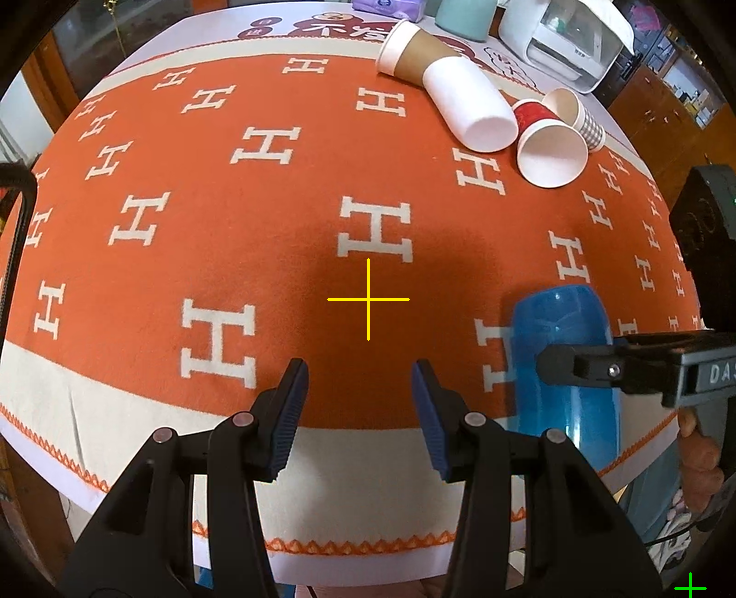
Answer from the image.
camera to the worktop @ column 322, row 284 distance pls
6.3 in
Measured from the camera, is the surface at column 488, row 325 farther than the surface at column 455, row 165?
no
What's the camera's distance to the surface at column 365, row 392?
5.7 in
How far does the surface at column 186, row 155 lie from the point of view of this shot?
7.1 in
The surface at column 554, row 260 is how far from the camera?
7.6 in
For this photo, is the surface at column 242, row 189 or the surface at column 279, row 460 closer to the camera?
the surface at column 279, row 460
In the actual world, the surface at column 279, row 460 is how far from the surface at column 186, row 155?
8.9 in
